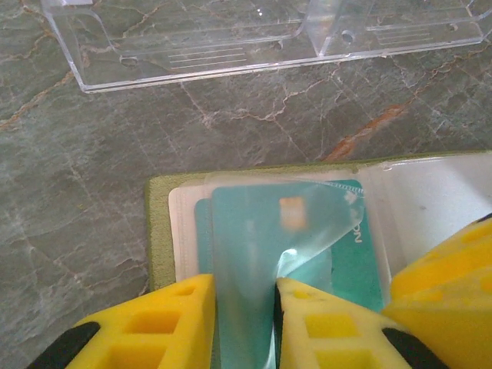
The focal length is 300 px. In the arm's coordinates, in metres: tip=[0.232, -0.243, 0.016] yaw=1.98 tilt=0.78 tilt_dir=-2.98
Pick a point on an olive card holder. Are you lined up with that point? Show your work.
Olive card holder: at (157, 230)
Where the gripper would land if lowered straight down: (246, 297)
Offset right in the picture ≈ -0.029 m
Offset up in the picture ≈ 0.021 m
Picture right, in the arm's axes = (cos(yaw), sin(yaw)) = (cos(1.98), sin(1.98)) = (-0.398, 0.917)
Picture up, in the arm's axes = (-sin(yaw), cos(yaw)) = (-0.917, -0.398)
Move = offset right × picture right + offset up × picture up = -0.029 × (-0.398, 0.917) + 0.021 × (-0.917, -0.398) = (-0.008, -0.035) m
Target = tip + move = (0.232, -0.243) + (-0.008, -0.035) = (0.224, -0.278) m
Distance to move = √((-0.008)² + (-0.035)²) = 0.036 m
Lined up (within 0.02 m)? 0.036 ≥ 0.02, so no
